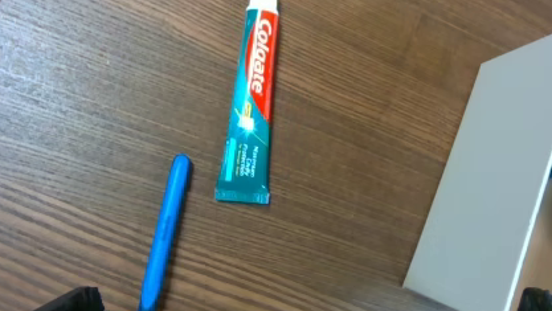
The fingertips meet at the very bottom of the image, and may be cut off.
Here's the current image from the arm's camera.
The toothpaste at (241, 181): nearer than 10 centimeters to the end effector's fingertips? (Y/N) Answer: N
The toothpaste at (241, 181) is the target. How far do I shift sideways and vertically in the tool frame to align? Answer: left by 4.3 centimeters and down by 6.0 centimeters
